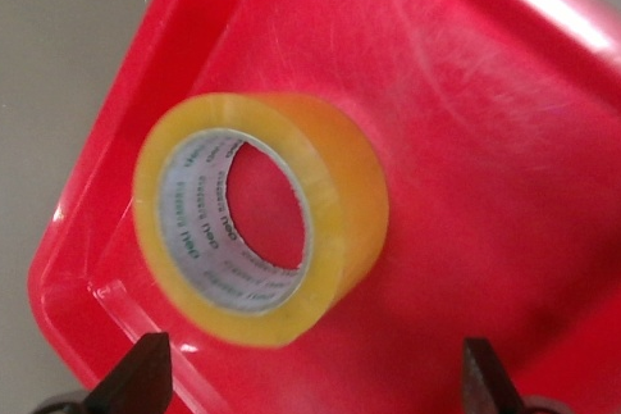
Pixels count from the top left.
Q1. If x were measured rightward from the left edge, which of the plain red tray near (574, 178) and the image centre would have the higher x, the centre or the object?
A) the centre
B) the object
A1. B

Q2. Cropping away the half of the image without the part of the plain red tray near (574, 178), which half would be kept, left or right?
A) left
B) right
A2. B

